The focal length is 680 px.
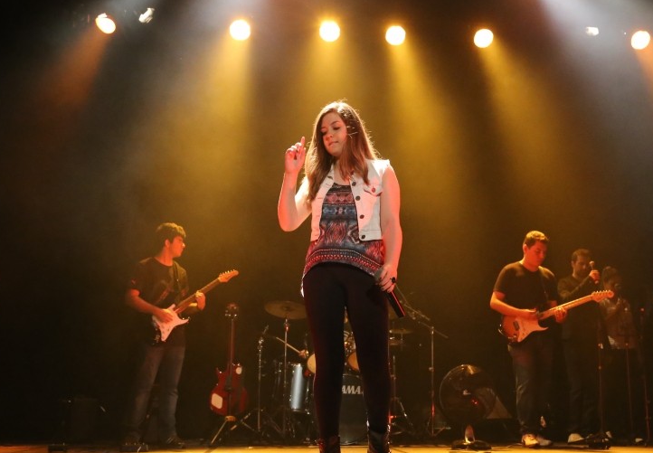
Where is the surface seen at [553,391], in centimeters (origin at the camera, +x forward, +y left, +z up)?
(804, -273, -199)

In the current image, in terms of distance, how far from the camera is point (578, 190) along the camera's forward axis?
8925 millimetres

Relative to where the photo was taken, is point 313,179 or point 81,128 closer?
point 313,179

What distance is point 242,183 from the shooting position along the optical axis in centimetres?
860

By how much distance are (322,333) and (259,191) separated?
5.68 meters

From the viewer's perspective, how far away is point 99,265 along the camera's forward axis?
8.02 meters

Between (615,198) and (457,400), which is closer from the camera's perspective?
(457,400)

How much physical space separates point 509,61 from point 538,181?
65.4 inches

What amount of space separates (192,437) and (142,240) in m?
2.35

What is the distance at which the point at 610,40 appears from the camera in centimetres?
794

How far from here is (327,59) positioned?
835cm

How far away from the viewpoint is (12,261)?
25.1ft

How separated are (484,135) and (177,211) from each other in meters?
4.01

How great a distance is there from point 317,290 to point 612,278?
517 cm

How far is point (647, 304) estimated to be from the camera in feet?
25.6

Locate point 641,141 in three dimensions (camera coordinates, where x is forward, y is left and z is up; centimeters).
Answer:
(869, -412, 111)

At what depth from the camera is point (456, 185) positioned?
8.87 meters

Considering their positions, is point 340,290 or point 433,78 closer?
point 340,290

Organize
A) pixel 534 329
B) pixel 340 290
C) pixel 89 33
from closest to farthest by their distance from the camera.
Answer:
pixel 340 290, pixel 534 329, pixel 89 33

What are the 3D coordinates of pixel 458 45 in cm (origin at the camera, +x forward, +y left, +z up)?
(818, -161, 219)

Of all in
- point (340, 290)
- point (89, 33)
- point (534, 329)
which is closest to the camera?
point (340, 290)

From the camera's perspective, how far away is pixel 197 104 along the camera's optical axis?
841 centimetres

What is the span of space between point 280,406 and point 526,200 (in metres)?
4.20
